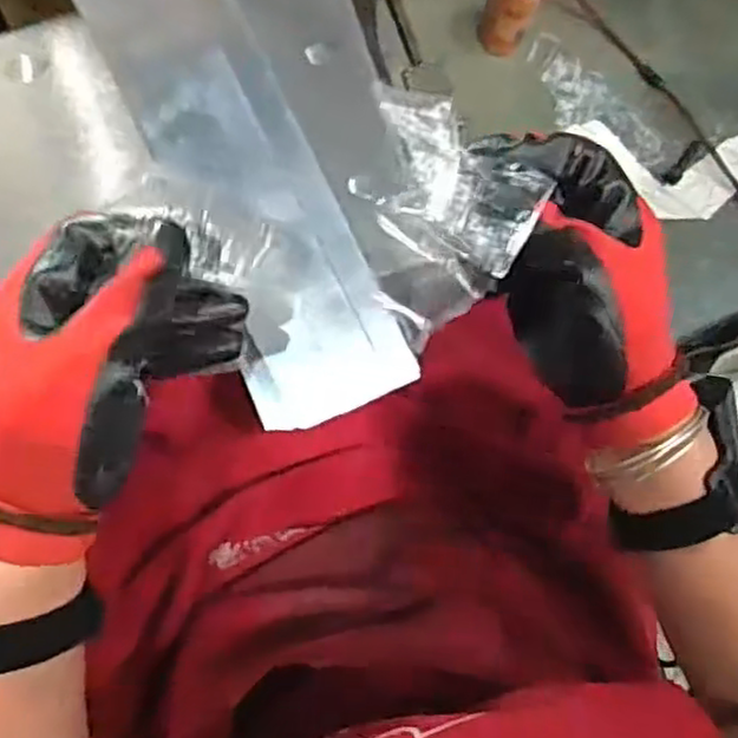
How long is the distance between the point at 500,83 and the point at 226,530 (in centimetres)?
84.0

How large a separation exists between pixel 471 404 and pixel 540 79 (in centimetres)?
72.6

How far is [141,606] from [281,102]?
0.325 meters

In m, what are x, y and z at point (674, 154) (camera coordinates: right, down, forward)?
(0.453, -0.312, 1.169)

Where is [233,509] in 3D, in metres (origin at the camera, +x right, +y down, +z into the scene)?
(-0.090, 0.099, 0.565)

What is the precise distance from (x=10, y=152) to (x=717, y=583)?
54.7 centimetres

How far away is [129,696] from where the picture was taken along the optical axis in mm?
497

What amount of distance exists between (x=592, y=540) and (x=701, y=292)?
0.808 metres

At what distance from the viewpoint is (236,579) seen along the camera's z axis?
0.538 metres

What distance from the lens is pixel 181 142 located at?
0.499 m

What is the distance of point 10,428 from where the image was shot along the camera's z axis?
0.316 m

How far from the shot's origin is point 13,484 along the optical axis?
0.317 metres

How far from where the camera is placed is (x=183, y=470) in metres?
0.619

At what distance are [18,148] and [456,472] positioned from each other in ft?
1.248

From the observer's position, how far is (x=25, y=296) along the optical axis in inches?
13.32

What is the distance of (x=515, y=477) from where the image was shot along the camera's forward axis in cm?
53.4

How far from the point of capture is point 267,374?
1.686 feet

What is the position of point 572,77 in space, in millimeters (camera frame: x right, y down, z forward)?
(300, -416, 1183)

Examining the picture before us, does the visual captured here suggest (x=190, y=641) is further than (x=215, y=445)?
No
